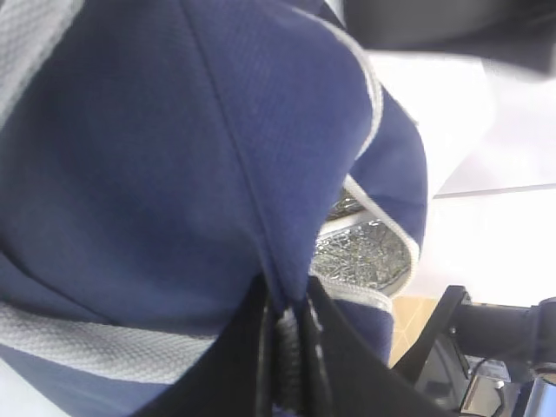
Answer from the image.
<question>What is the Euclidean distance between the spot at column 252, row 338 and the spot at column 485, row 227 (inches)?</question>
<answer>39</answer>
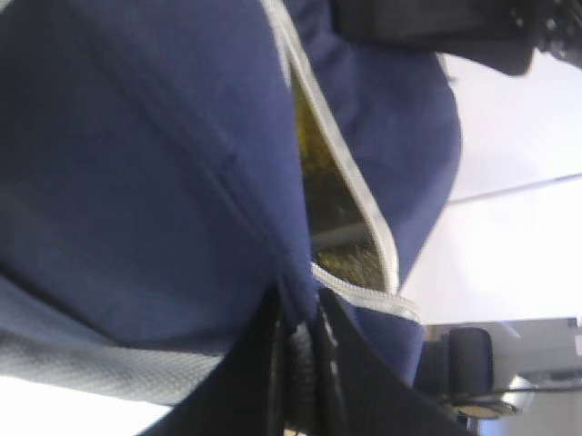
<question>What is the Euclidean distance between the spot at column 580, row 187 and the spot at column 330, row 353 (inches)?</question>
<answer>26</answer>
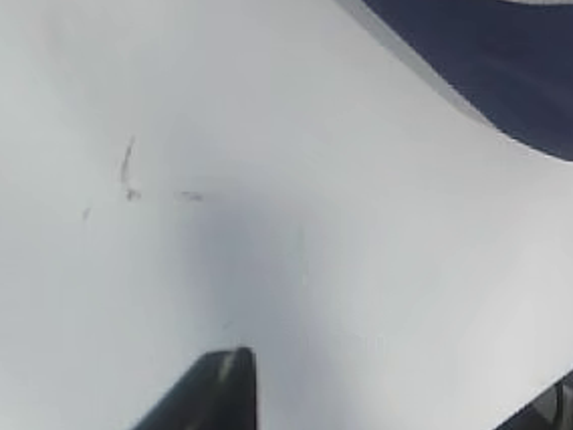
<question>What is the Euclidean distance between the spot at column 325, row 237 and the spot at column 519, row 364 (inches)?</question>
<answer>4</answer>
